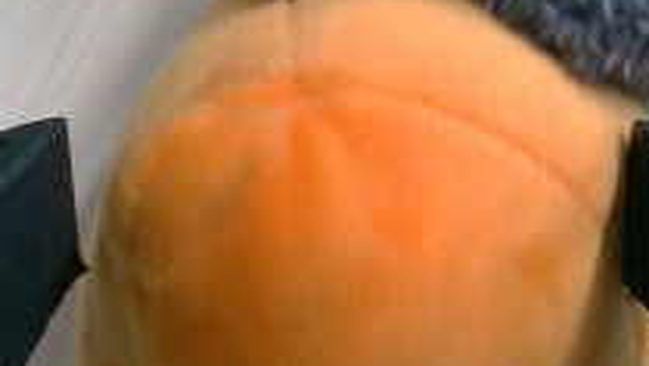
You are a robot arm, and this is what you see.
orange plush pixel: (358, 249)
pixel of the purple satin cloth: Not in this picture.
